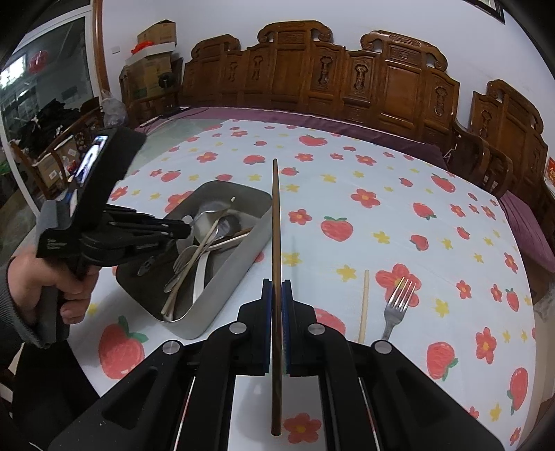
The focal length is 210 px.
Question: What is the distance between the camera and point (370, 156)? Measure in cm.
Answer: Approximately 49.6 centimetres.

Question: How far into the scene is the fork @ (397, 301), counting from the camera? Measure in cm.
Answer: Approximately 22.2 centimetres.

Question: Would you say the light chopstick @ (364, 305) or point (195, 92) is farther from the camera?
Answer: Point (195, 92).

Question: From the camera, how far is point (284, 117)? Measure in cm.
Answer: Approximately 108.9 centimetres.

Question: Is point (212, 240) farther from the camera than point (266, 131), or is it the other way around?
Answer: Point (266, 131).

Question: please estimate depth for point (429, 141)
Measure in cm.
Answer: Approximately 88.5 centimetres.

